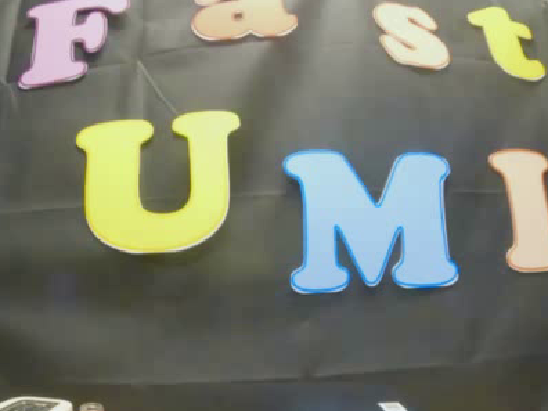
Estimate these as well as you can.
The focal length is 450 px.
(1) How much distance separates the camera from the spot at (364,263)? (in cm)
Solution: About 88.0 cm
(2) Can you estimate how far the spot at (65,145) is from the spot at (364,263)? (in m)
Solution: About 0.709 m
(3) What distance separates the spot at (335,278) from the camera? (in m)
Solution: About 0.867 m
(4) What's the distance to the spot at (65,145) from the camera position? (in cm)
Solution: About 92.1 cm
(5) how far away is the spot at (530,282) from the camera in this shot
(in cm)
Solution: About 89.7 cm
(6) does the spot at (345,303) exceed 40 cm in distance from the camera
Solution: Yes
